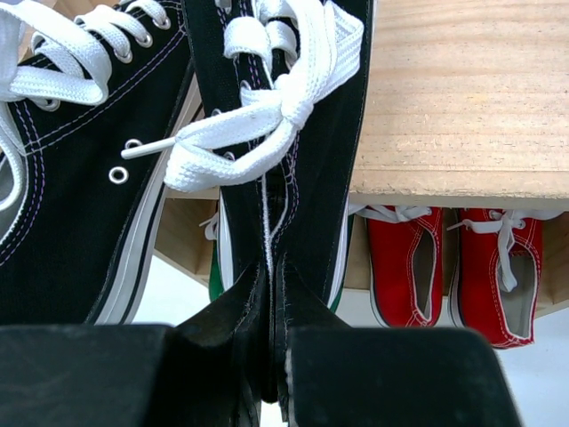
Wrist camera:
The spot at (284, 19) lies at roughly 113mm from the camera.
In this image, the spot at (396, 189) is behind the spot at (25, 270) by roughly 41mm.
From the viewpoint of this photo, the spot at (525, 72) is 189mm away.
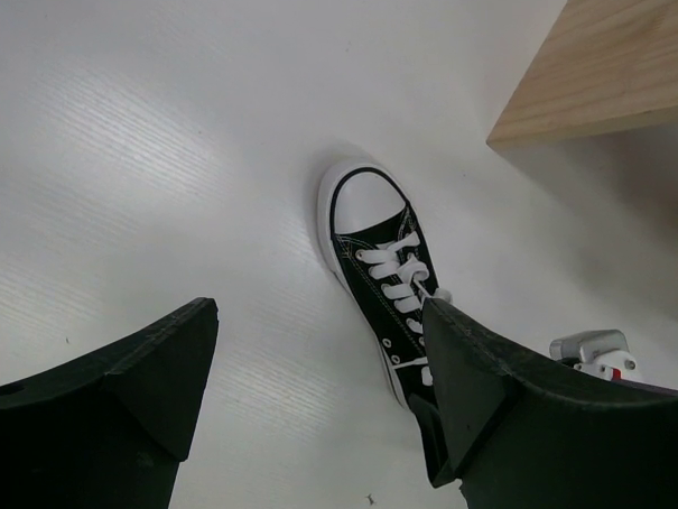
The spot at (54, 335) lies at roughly 320mm from the camera.
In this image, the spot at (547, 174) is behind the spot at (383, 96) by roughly 73mm.
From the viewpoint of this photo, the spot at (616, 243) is 513mm away.
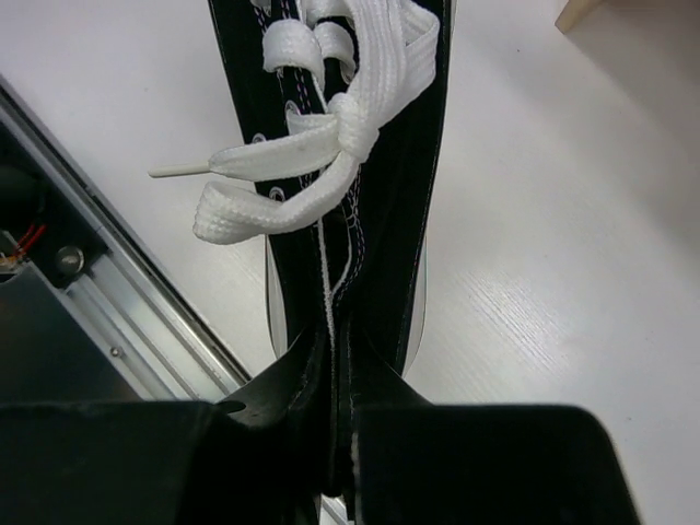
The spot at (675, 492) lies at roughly 387mm from the camera.
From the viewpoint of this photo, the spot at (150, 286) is 441mm away.
